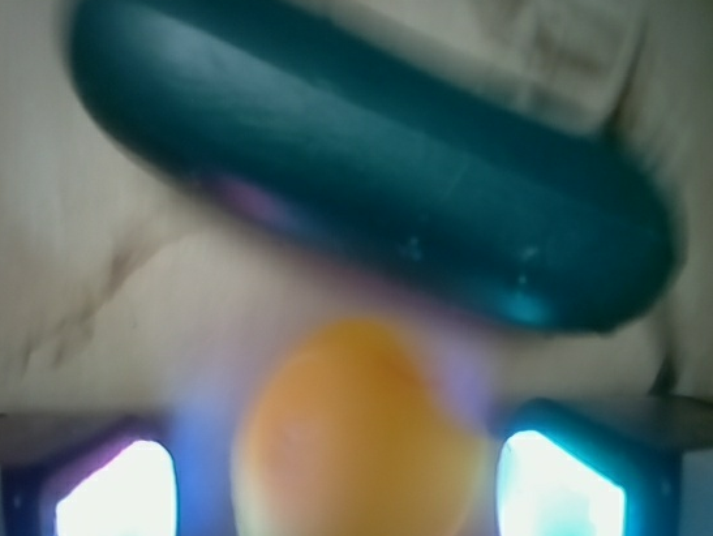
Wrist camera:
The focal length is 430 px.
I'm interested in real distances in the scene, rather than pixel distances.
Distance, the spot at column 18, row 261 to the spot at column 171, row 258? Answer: about 1.0 in
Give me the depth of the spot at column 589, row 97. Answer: about 3.1 in
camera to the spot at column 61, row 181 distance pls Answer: about 2.6 in
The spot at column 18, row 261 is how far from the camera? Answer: about 2.6 in
